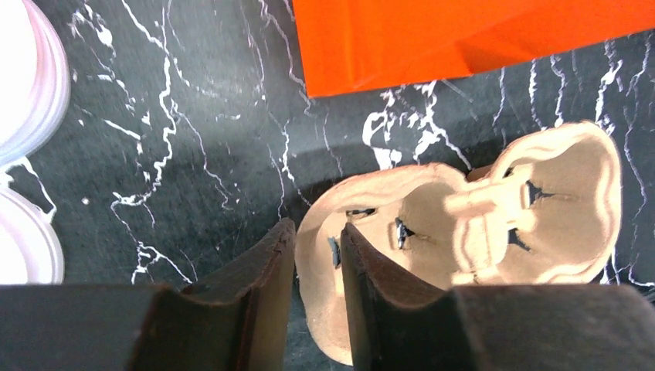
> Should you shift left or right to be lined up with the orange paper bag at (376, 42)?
right
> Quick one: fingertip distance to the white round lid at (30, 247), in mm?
about 135 millimetres
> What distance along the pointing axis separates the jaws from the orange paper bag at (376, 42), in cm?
about 3.7 centimetres
